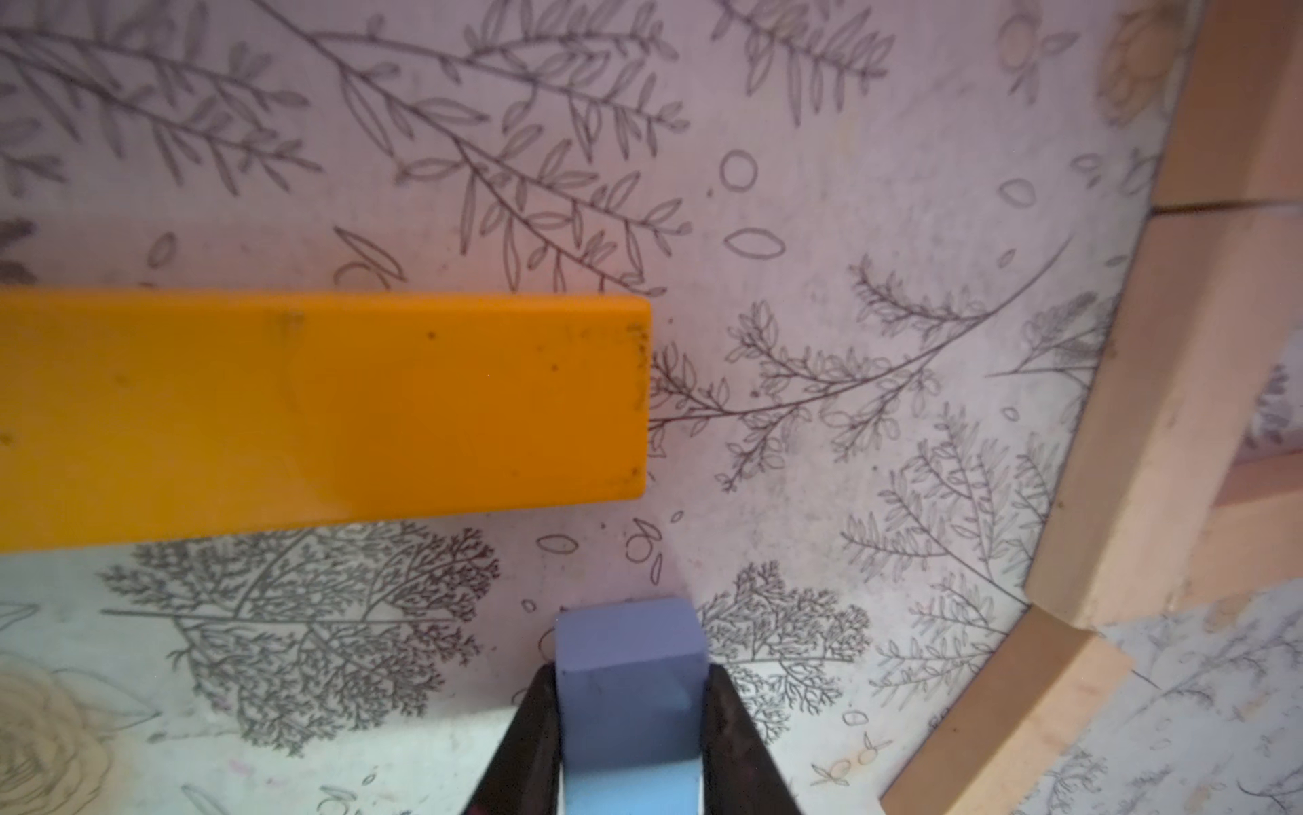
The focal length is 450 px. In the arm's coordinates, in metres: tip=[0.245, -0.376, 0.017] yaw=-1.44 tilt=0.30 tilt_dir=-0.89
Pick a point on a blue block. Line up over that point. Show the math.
Blue block: at (629, 657)
Spot straight below the gripper: (634, 680)
Error right in the picture ≈ -0.003 m
Error up in the picture ≈ 0.016 m
Picture right, in the arm's axes = (cos(yaw), sin(yaw)) = (cos(-1.44), sin(-1.44)) = (0.130, -0.991)
Picture up, in the arm's axes = (-sin(yaw), cos(yaw)) = (0.991, 0.130)
Move = error right * picture right + error up * picture up = -0.003 * (0.130, -0.991) + 0.016 * (0.991, 0.130) = (0.015, 0.005) m
Target = tip + move = (0.245, -0.376) + (0.015, 0.005) = (0.260, -0.371) m
Length of the move = sqrt(0.015^2 + 0.005^2) = 0.016 m
Lined up before moving (within 0.02 m)? 0.016 < 0.02, so yes
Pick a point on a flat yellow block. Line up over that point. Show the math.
Flat yellow block: at (319, 410)
Spot straight below the gripper: (634, 680)
Error right in the picture ≈ -0.043 m
Error up in the picture ≈ 0.061 m
Picture right, in the arm's axes = (cos(yaw), sin(yaw)) = (cos(-1.44), sin(-1.44)) = (0.130, -0.991)
Picture up, in the arm's axes = (-sin(yaw), cos(yaw)) = (0.991, 0.130)
Move = error right * picture right + error up * picture up = -0.043 * (0.130, -0.991) + 0.061 * (0.991, 0.130) = (0.055, 0.051) m
Target = tip + move = (0.245, -0.376) + (0.055, 0.051) = (0.300, -0.325) m
Length of the move = sqrt(0.055^2 + 0.051^2) = 0.075 m
Lined up before moving (within 0.02 m)? 0.075 >= 0.02, so no
